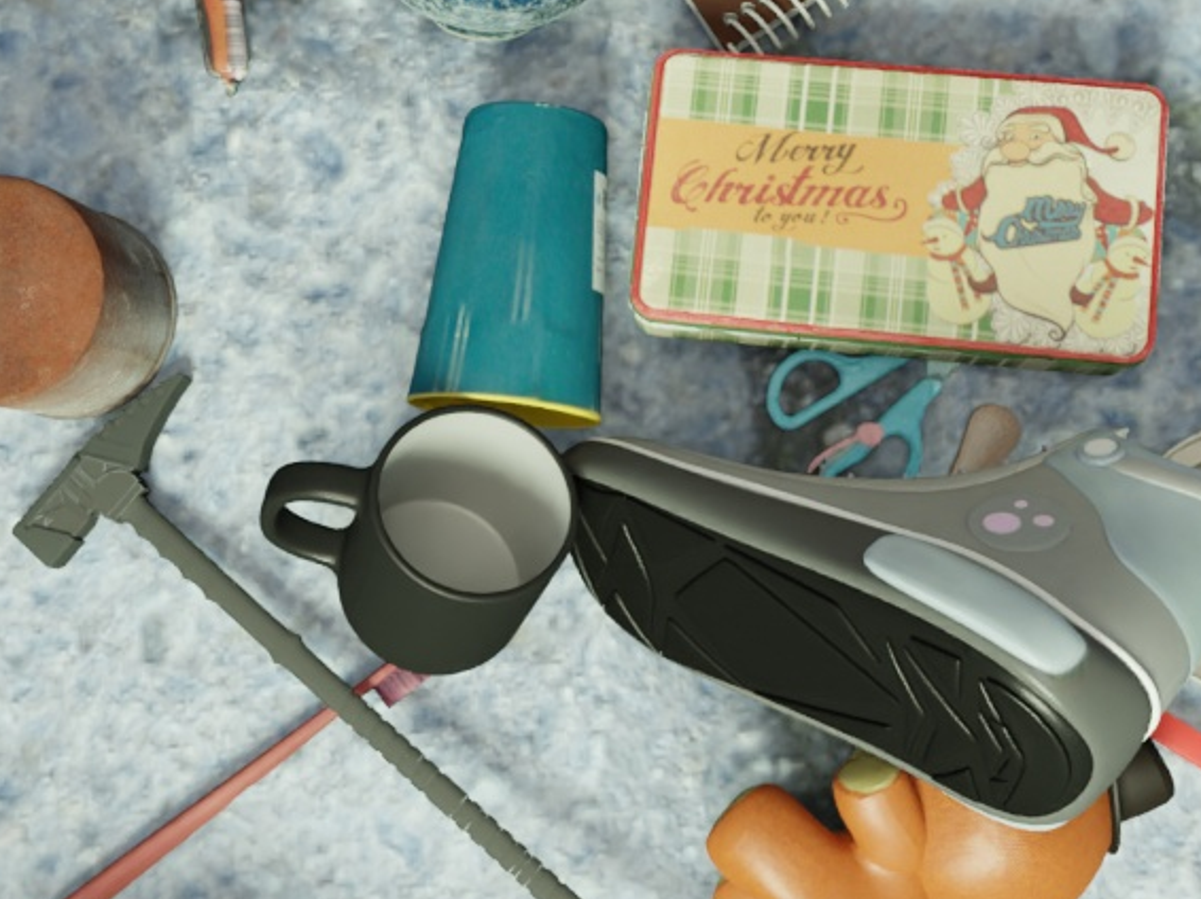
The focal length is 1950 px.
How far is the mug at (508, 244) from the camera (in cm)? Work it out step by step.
Edges: (549, 105), (502, 411)
Real span ≈ 12.4 cm
Span in the image = √((549 − 502)² + (411 − 105)²) = 310 px
Distance = focal length × real span / span in the image = 1950 × 12.4 / 310 = 78.0 cm
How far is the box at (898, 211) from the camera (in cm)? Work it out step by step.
Edges: (640, 187), (1166, 231)
Real span ≈ 21.0 cm
Span in the image = √((1166 − 640)² + (231 − 187)²) = 528 px
Distance = focal length × real span / span in the image = 1950 × 21.0 / 528 = 77.6 cm
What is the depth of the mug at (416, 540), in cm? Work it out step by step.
Edges: (260, 526), (572, 526)
Real span ≈ 11.9 cm
Span in the image = 572 − 260 = 312 px
Distance = focal length × real span / span in the image = 1950 × 11.9 / 312 = 74.4 cm
